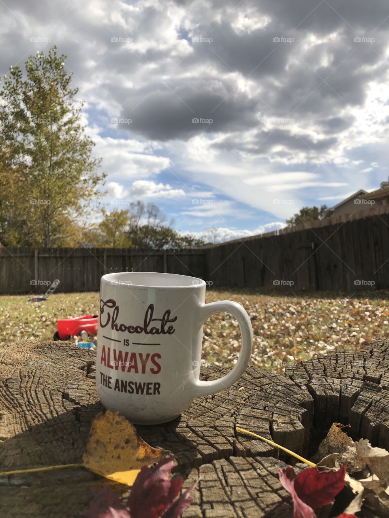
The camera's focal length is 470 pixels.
please estimate depth for the white ceramic mug
36.0 centimeters
Looking at this picture, how long is the mug handle?
7.2 centimeters
What would you say the width of the mug handle is?
4.6 centimeters
Between the yellow stem at <277, 446> and the white ceramic mug at <158, 343>, what's the distance?
11.4 centimeters
Looking at this photo, what's the depth of the dry leaf at <116, 449>?
31.7 centimeters
